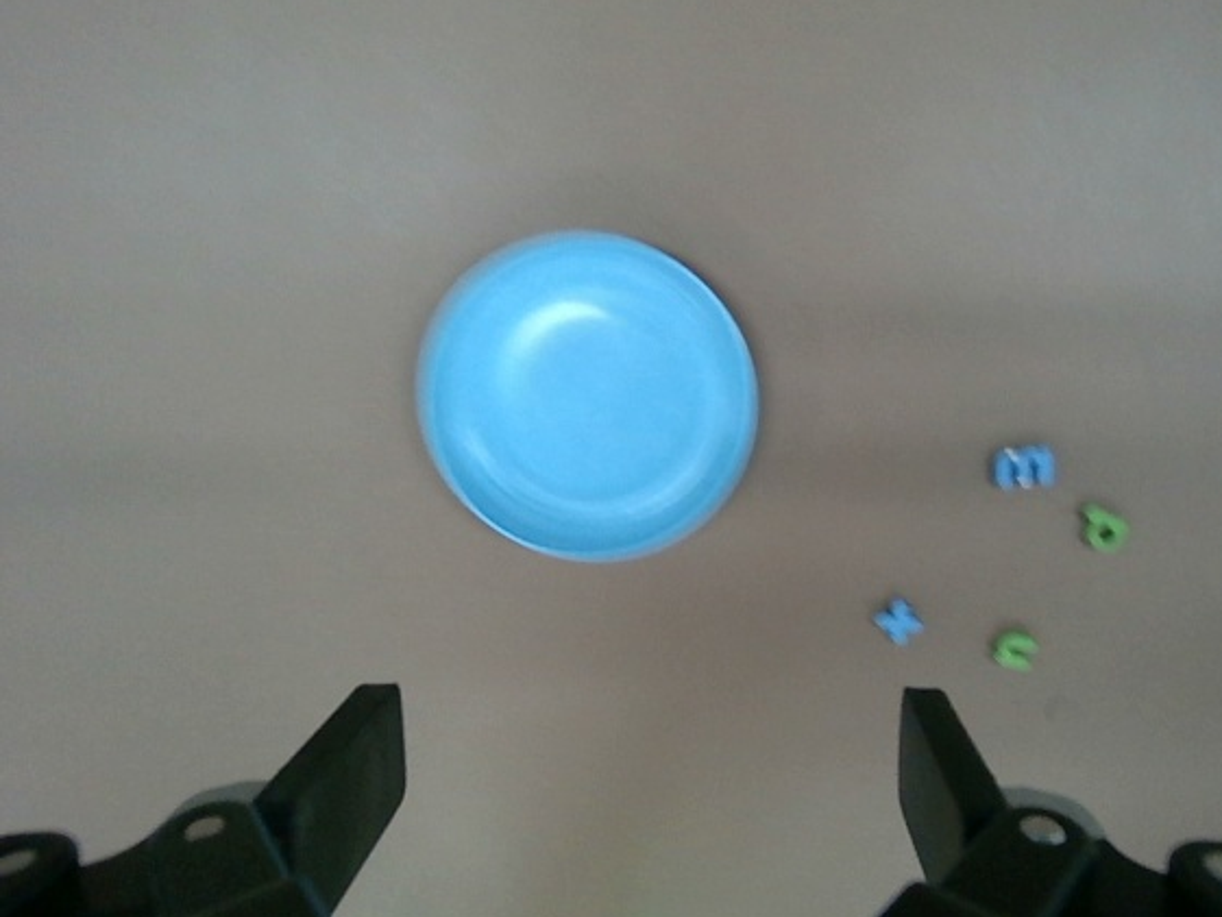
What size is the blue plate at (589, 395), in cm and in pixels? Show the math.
Actual size: about 20.5 cm
Opposite edges: (417, 396), (759, 396)
Size in the image = 759 - 417 = 342 px
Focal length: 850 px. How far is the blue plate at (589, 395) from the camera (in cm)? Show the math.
Distance = focal length * actual size / size in the image = 850 * 20.5 / 342 = 51.0 cm
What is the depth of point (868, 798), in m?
0.612
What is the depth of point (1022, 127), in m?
0.519
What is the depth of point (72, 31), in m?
0.475
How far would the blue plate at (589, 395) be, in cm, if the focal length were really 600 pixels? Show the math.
Distance = focal length * actual size / size in the image = 600 * 20.5 / 342 = 36.0 cm
